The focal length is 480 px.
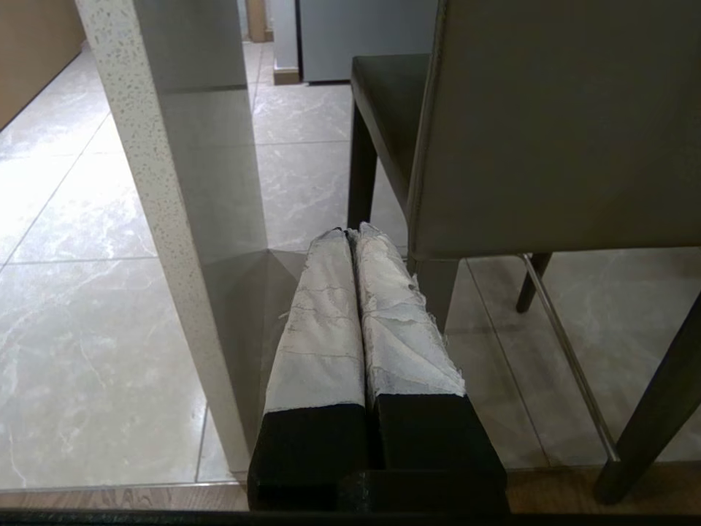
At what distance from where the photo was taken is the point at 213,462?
80.9 centimetres

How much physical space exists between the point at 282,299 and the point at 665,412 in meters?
0.753

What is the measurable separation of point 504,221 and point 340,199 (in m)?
1.079

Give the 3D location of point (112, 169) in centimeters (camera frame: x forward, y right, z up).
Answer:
(155.5, -81.1, 32.1)

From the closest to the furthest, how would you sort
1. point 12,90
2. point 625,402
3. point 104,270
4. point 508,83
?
point 508,83 < point 625,402 < point 104,270 < point 12,90

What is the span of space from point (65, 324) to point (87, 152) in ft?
2.838

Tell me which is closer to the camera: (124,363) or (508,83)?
(508,83)

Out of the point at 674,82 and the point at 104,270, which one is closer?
the point at 674,82

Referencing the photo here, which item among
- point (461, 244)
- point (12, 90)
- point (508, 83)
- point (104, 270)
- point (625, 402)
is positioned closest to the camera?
point (508, 83)

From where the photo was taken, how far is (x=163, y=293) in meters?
1.119

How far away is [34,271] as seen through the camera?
1160 mm

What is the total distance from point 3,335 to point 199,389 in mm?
500

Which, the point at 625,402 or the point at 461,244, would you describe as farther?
the point at 625,402

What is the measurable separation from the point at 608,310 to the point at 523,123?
93.7cm

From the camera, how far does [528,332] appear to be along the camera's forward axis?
3.494 feet

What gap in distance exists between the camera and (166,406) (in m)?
0.888

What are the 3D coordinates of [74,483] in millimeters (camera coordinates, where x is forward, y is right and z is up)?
(767, -477, -381)

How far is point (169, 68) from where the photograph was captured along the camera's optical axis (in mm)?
394

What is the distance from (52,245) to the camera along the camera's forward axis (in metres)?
1.244

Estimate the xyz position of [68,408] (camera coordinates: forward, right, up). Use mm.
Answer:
(874, -552, -284)

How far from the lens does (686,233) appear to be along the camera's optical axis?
423mm

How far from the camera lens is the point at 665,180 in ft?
1.248

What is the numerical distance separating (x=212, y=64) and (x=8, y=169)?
1400 millimetres
